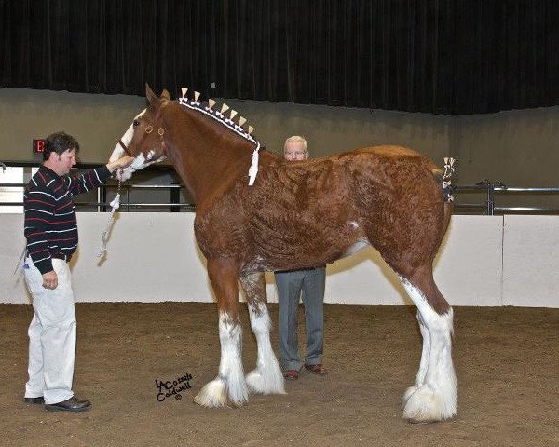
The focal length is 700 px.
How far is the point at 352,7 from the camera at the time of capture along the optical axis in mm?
14430

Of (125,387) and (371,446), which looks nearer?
(371,446)

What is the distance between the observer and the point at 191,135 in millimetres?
4492

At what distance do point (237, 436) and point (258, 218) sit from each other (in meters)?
1.22

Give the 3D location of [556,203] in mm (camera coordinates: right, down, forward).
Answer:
(5595, -404, 14086)

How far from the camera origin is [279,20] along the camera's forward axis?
45.5ft

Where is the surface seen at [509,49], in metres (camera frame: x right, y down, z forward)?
(4.81, -3.64, 14.60)

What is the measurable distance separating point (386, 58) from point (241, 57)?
3.21 m

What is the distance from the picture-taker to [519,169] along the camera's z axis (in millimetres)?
15234

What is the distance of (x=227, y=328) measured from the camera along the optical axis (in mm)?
4129

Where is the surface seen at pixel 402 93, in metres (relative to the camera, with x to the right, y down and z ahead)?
(2.66, -2.81, 15.06)

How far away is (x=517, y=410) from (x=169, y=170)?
10.6 m

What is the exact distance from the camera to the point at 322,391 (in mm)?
4504

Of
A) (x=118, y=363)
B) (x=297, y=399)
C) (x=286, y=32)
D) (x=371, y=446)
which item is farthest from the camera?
(x=286, y=32)

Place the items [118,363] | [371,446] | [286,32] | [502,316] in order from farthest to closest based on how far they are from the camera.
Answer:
[286,32] → [502,316] → [118,363] → [371,446]

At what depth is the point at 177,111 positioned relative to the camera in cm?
450

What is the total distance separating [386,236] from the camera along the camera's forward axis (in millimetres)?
3785

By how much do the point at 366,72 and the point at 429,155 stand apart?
9.08 feet

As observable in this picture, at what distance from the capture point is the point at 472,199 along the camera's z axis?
15805 millimetres

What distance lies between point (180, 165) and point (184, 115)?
1.07 ft

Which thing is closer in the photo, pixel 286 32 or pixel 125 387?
pixel 125 387

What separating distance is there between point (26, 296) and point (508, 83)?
10957 millimetres

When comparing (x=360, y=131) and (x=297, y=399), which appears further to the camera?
(x=360, y=131)
